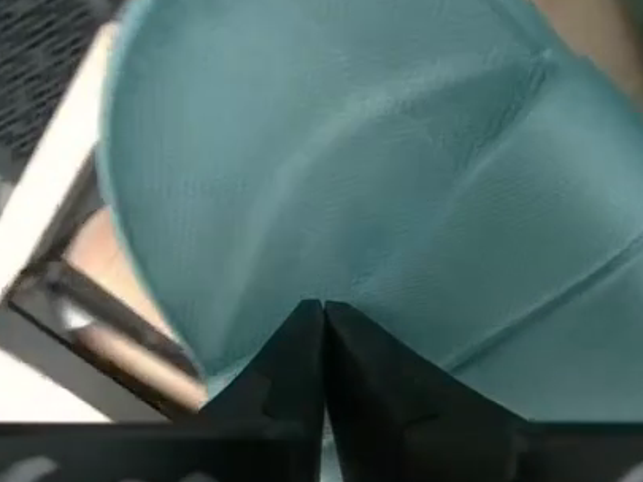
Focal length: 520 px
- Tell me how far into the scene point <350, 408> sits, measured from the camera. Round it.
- roughly 0.08 metres
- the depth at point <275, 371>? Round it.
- roughly 0.07 metres
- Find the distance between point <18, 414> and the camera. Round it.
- roughly 0.33 metres
